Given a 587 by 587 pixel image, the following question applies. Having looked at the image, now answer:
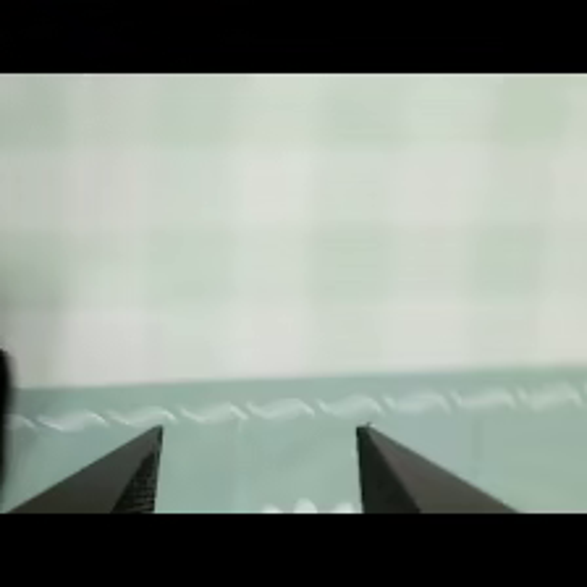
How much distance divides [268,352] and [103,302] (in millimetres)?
87

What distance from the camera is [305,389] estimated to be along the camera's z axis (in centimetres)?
31.6

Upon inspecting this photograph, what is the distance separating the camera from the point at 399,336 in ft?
1.030

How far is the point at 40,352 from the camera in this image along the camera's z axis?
0.998 ft

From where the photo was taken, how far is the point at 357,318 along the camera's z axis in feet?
1.020

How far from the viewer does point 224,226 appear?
29.8 cm

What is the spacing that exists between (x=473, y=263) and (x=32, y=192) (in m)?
0.223

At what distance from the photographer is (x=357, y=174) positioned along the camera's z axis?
299 mm

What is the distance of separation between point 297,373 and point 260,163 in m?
0.108

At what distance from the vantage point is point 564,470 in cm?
33.2

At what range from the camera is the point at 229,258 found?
301 millimetres

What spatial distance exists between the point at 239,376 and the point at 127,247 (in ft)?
0.284

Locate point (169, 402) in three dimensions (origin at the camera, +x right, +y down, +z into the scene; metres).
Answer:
(-0.045, 0.039, 0.313)

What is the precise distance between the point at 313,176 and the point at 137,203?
0.087m

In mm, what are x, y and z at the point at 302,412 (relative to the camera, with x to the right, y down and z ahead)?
(25, 46, 318)

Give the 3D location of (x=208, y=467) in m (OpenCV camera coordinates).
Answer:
(-0.025, 0.075, 0.320)

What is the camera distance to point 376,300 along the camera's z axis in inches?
12.20

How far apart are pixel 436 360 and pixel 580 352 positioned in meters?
0.079
